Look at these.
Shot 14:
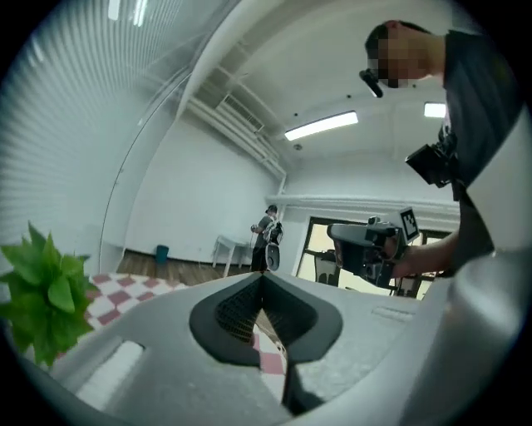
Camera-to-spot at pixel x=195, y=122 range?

Approximately 2.06m.

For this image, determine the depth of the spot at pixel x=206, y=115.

Approximately 1.86m.

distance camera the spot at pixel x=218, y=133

Approximately 2.46m.

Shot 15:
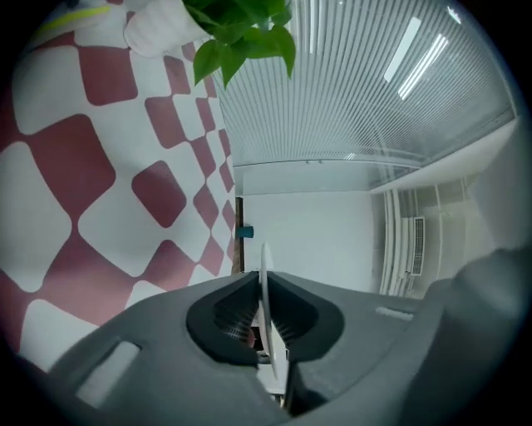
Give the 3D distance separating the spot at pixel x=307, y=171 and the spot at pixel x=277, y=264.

Approximately 1.73m.

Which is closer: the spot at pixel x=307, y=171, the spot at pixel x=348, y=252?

The spot at pixel x=307, y=171.

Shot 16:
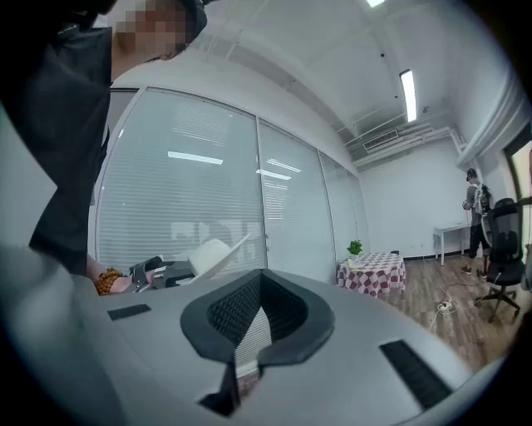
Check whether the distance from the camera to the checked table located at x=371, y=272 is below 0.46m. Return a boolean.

False

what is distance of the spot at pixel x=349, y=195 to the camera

Approximately 2.26m.

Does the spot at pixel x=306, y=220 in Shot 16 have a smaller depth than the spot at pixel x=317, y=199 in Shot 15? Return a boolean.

True

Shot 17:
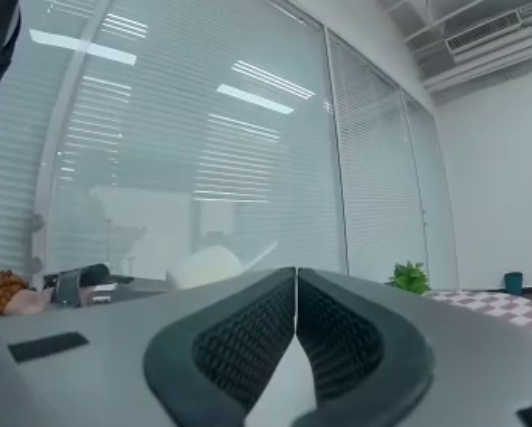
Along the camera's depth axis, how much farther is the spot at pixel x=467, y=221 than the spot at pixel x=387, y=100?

Approximately 0.76m.

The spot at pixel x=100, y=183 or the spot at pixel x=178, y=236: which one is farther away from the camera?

The spot at pixel x=178, y=236.

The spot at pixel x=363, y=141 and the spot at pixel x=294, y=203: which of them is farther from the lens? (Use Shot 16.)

The spot at pixel x=363, y=141.

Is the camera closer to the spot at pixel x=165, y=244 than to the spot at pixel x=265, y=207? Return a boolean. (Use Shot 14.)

True

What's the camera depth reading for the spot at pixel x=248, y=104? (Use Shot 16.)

Approximately 1.11m.

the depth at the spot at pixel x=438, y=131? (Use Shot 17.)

Approximately 2.45m.

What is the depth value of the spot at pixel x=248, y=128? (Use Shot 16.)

Approximately 1.08m.

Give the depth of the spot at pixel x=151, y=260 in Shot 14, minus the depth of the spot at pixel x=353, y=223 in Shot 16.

-0.46m.

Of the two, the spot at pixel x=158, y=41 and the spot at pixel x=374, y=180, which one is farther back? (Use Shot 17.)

The spot at pixel x=374, y=180.

